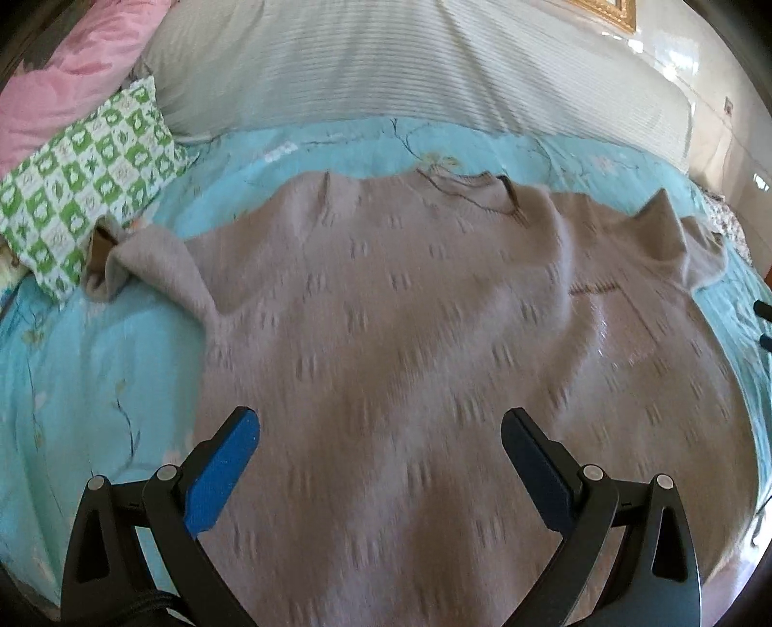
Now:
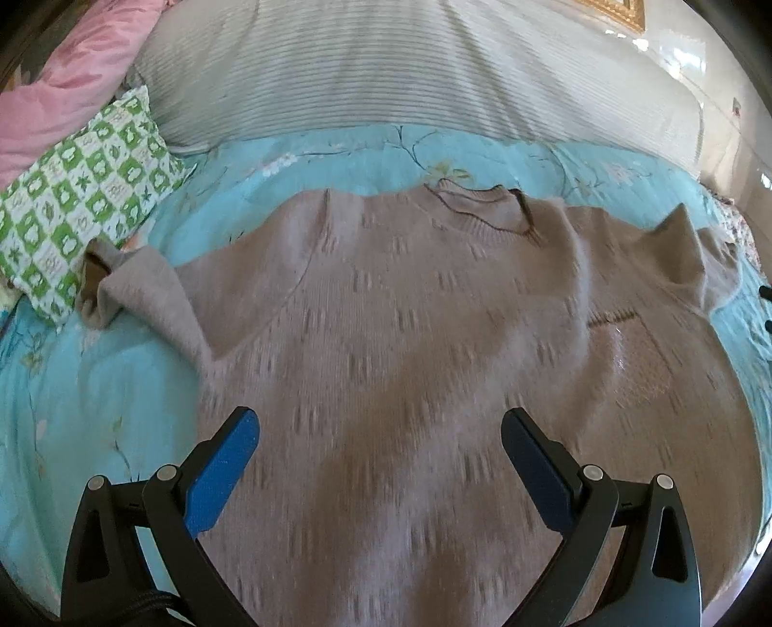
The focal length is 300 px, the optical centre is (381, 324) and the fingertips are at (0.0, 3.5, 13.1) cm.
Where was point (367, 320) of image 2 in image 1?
[364, 281]
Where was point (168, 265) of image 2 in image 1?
[175, 237]
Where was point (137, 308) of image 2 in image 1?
[147, 272]
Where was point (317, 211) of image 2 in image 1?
[317, 189]
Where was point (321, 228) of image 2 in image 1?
[321, 204]
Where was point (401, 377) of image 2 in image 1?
[395, 329]
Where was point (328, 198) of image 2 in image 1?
[328, 178]
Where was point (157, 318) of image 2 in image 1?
[167, 281]
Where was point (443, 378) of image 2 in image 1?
[434, 330]
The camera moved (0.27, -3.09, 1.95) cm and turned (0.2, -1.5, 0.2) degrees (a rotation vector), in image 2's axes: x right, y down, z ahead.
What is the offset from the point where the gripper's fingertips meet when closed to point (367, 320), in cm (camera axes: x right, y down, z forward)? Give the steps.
In image 1: (364, 281)
Lens distortion: small
With the camera's turn undone = (364, 281) rotated by (-0.2, 1.5, -0.2) degrees = (372, 282)
Shift in y = 282 − 320 = -38 px
Pixels from centre = 282 − 324 = -42 px
Depth = (focal length × move down − pixels from centre × move ahead) ÷ shift = (300 × (-3.09) − (-42) × 1.95) ÷ (-38) = (-927 − (-81.9)) ÷ (-38) = -845.1 ÷ (-38) = 22.2 cm
Right of the camera = (x − centre x) × depth ÷ focal length = (367 − 381) × 22.2 ÷ 300 = -1.0 cm
Down from the camera = (y − centre y) × depth ÷ focal length = (320 − 324) × 22.2 ÷ 300 = -0.3 cm
From the fingertips = (right, down, depth) − fingertips = (-1.0, -0.3, 22.2) − (0.0, 3.5, 13.1) = (-1.0, -3.8, 9.1) cm
Would the fingertips close on that exact spot? no
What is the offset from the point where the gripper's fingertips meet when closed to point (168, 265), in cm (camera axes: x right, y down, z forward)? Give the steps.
In image 1: (175, 237)
Lens distortion: too large to triangulate
Depth by eye ≈ 23.3 cm
Right of the camera ≈ -20.7 cm
Down from the camera ≈ -5.7 cm
From the fingertips = (right, down, depth) − fingertips = (-20.7, -5.7, 23.3) − (0.0, 3.5, 13.1) = (-20.7, -9.2, 10.2) cm
Would the fingertips close on that exact spot? no
